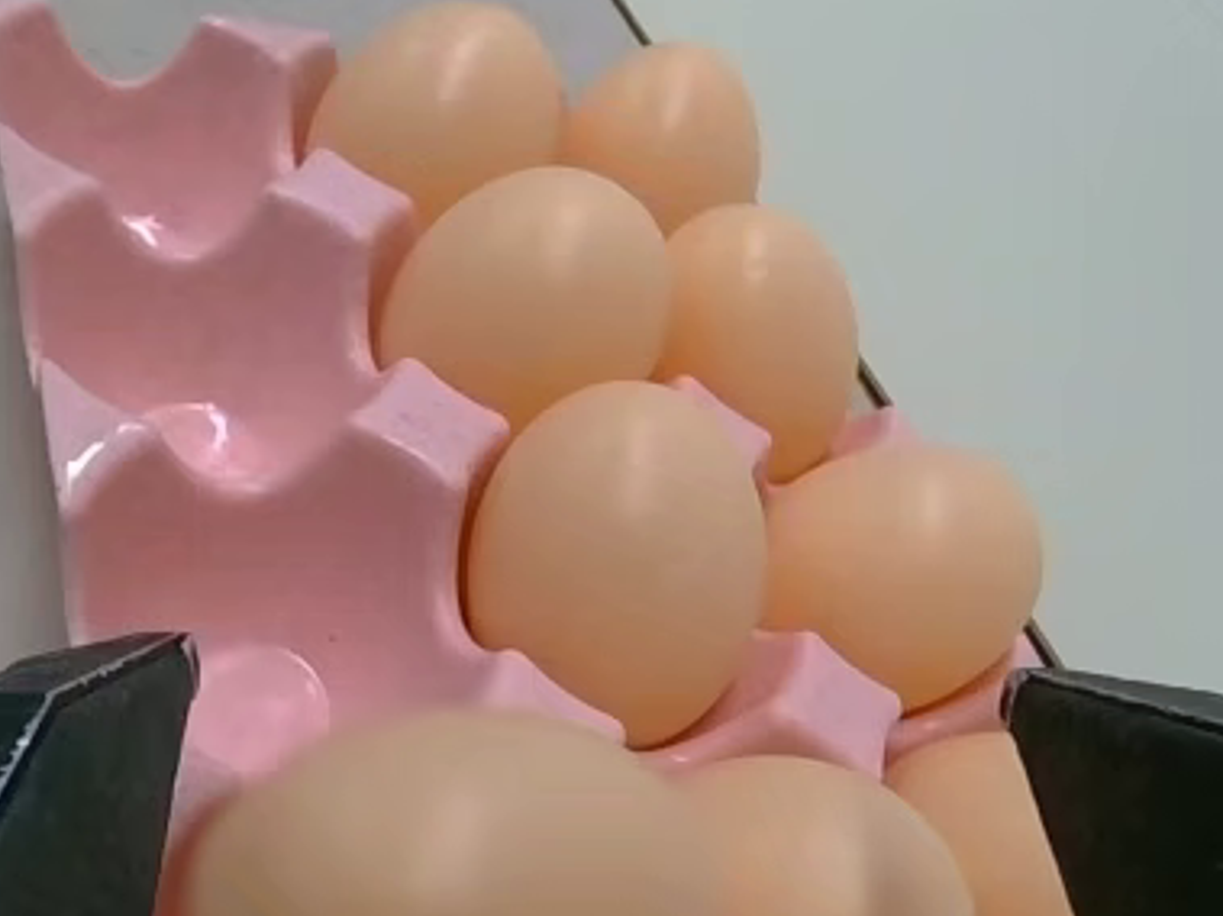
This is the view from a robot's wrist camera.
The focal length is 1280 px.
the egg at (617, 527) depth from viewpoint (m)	0.151
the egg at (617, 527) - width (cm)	3.7
